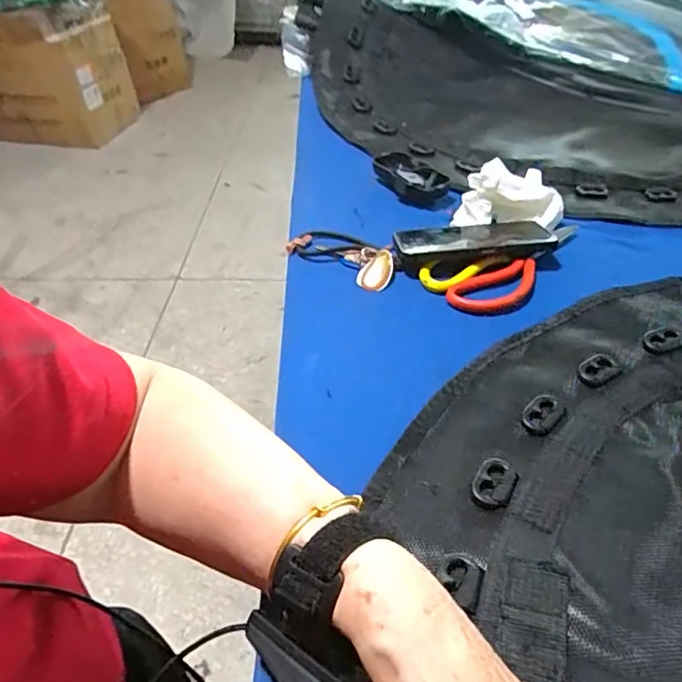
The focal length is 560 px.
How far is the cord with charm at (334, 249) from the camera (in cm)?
58.4
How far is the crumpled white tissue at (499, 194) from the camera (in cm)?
63.5
